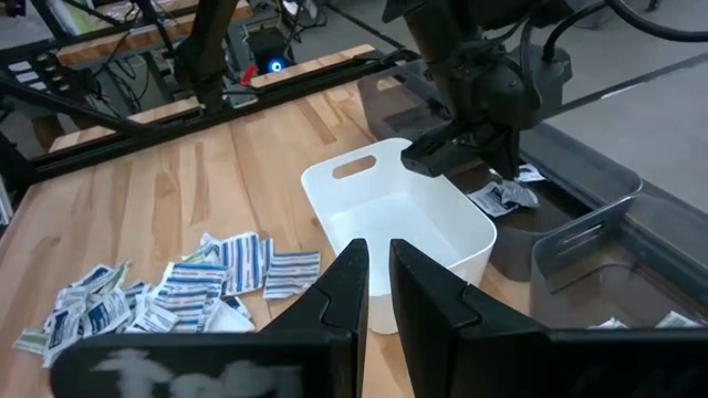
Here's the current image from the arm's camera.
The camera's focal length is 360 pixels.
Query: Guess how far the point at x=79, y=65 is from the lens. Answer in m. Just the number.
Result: 1.486
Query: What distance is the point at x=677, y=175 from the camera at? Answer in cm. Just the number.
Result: 162.5
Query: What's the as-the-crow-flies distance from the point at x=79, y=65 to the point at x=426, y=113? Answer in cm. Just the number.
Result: 159.0
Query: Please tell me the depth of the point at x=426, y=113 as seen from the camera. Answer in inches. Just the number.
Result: 24.6
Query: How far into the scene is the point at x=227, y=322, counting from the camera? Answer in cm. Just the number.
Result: 36.4
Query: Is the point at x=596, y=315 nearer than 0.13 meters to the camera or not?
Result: nope
